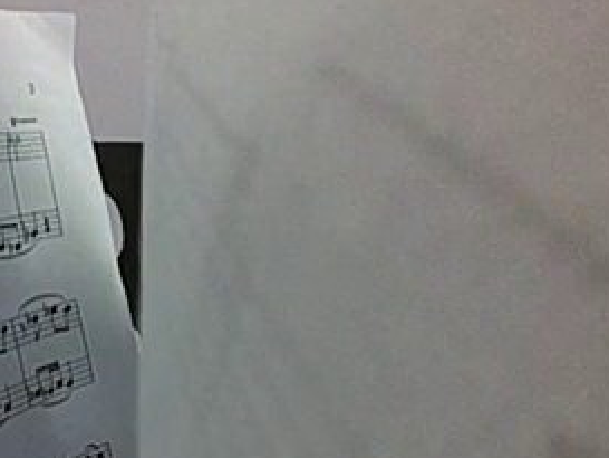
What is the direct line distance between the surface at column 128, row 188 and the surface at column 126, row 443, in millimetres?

About 85 millimetres, straight-line.

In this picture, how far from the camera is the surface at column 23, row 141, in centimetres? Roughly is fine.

It's 19 centimetres away.

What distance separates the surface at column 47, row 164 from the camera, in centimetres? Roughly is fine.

Roughly 20 centimetres.

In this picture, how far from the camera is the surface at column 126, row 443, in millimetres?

That's 214 millimetres.

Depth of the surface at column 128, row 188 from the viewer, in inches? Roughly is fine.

The depth is 10 inches.

